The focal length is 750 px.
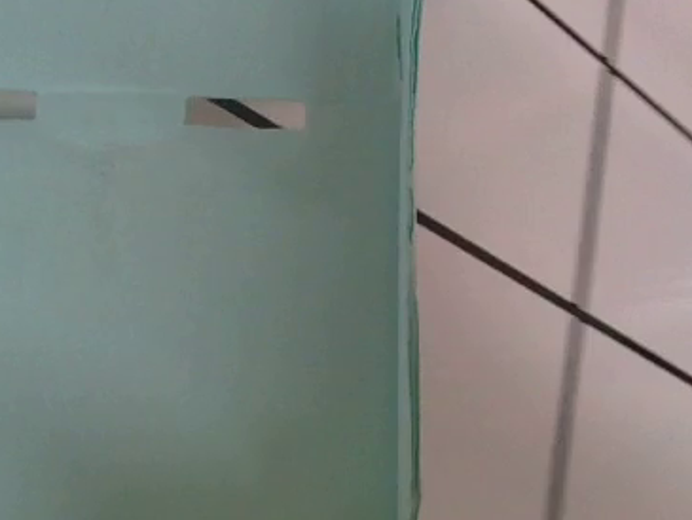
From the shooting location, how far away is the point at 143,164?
141 mm

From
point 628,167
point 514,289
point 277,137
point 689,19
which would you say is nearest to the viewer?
point 277,137

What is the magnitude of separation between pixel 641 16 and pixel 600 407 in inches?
6.43

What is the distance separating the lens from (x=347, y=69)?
0.480 ft

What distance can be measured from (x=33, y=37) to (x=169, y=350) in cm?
6.6

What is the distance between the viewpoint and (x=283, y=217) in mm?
139

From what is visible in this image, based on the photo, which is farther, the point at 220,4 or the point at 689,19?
the point at 689,19

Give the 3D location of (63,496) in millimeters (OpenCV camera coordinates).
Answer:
(-46, 38, 122)

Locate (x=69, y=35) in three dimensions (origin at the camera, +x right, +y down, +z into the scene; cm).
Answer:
(-5.2, -4.3, 14.7)

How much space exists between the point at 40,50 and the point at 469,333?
122 millimetres

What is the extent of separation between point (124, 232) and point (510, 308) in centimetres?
11.8

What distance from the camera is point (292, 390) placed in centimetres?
13.0

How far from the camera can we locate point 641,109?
0.279 metres

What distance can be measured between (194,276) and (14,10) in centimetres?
6.2

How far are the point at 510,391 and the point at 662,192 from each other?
0.116 metres

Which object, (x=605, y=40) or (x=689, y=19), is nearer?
(x=605, y=40)

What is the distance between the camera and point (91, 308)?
0.131m

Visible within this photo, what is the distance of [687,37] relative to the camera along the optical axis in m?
0.312

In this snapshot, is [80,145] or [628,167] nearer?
[80,145]

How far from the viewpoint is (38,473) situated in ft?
0.400

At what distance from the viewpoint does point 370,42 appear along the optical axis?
0.147 meters

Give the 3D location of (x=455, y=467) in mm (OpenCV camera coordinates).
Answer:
(28, 53, 187)

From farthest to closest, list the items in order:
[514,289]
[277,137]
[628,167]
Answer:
[628,167], [514,289], [277,137]
